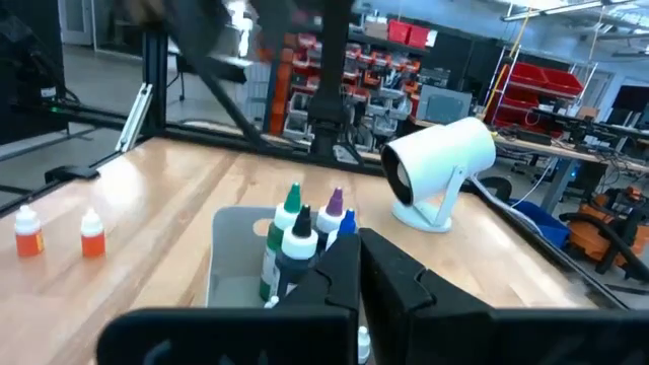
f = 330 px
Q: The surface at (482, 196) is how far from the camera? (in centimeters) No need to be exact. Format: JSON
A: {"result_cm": 72}
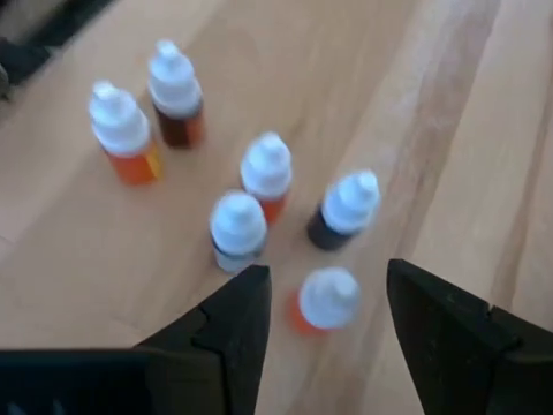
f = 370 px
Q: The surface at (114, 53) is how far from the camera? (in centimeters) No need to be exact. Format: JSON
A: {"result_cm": 18}
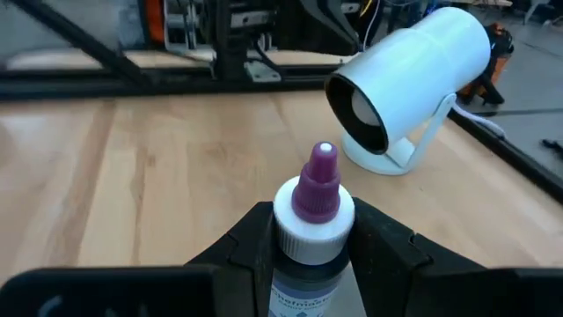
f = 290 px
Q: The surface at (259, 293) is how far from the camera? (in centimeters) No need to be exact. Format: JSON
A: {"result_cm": 7}
